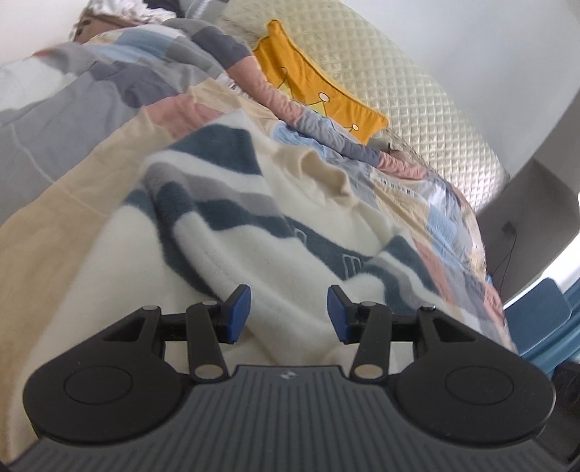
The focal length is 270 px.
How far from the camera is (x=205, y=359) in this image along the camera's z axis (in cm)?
6.5

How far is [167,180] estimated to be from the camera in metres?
0.230

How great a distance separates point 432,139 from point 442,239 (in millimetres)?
628

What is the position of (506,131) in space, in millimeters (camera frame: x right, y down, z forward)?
(1357, -608, 1217)

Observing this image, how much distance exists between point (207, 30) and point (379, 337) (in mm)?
849

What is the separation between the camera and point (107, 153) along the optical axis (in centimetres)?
26.3

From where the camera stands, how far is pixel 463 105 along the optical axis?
3.901 ft

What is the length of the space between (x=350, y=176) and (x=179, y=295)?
61.3 centimetres

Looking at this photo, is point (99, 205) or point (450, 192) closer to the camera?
point (99, 205)

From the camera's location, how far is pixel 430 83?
105.2 centimetres

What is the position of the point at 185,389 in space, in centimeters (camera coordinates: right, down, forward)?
(-2.5, 3.8, 5.3)

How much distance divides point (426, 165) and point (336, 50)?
734 millimetres

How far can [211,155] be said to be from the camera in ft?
1.028

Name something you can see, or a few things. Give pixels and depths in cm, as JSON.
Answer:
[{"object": "quilted cream headboard", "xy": [416, 101], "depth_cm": 110.8}, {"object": "patchwork quilt", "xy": [90, 153], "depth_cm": 24.5}, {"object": "fleecy cream sweater", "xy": [253, 217], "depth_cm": 28.9}, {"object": "yellow pillow", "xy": [311, 90], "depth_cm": 95.3}]

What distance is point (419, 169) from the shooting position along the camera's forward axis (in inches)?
38.32

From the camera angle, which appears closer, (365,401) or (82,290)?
(365,401)

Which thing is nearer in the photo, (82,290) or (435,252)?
(82,290)

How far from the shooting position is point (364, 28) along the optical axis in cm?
94.5
